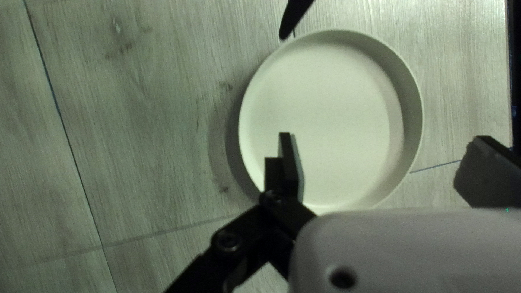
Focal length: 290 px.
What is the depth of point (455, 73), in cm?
41.9
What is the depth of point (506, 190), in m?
0.120
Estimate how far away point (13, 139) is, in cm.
37.0
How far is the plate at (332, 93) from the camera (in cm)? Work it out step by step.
Physical size: about 25.3 cm
Opposite edges: (248, 85), (416, 155)
Size in the image = sqrt((416 - 248)^2 + (155 - 85)^2) = 182 px
Distance from the camera = focal length * physical size / size in the image = 290 * 25.3 / 182 = 40.3 cm
